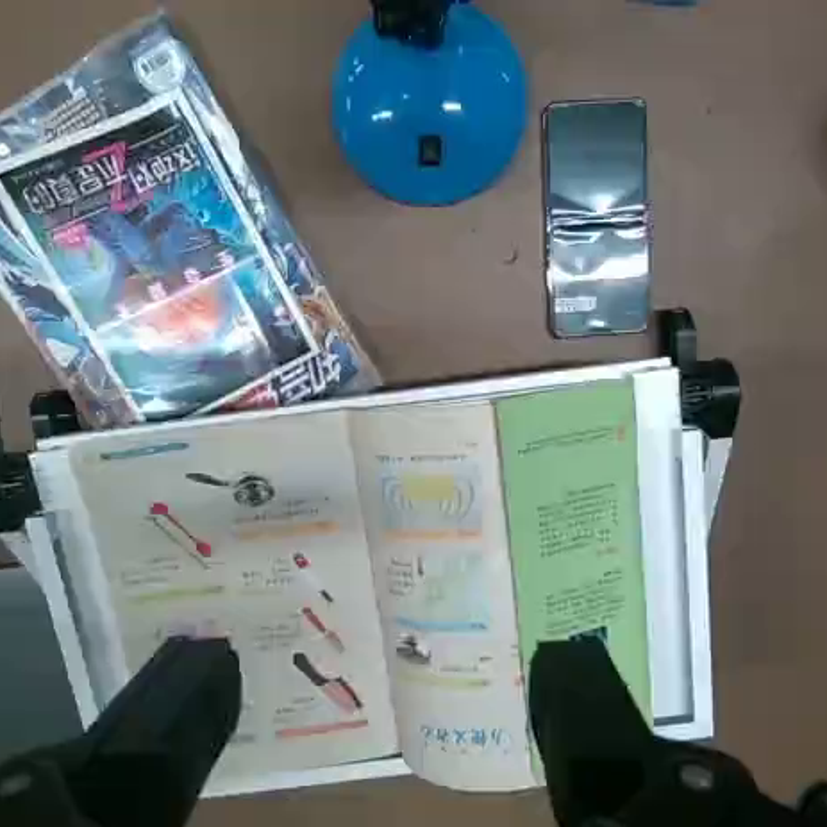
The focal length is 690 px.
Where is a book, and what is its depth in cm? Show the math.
Position in the image: (383, 558)
Edges: (117, 629), (641, 576)
Apparent span = √((641 − 117)² + (629 − 576)²) = 527 px
True span ≈ 33.3 cm
Depth = focal length × true span ÷ apparent span = 690 × 33.3 ÷ 527 = 43.6 cm
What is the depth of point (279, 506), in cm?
42.3
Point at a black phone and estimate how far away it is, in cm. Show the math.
Position in the image: (597, 242)
Edges: (594, 101), (599, 333)
Apparent span = √((599 − 594)² + (333 − 101)²) = 232 px
True span ≈ 16.6 cm
Depth = focal length × true span ÷ apparent span = 690 × 16.6 ÷ 232 = 49.4 cm
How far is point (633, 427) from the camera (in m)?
0.409
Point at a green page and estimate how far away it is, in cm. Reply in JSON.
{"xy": [565, 438], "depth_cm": 39.4}
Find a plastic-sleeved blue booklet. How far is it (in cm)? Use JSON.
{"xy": [109, 200], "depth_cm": 47.7}
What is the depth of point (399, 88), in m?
0.484
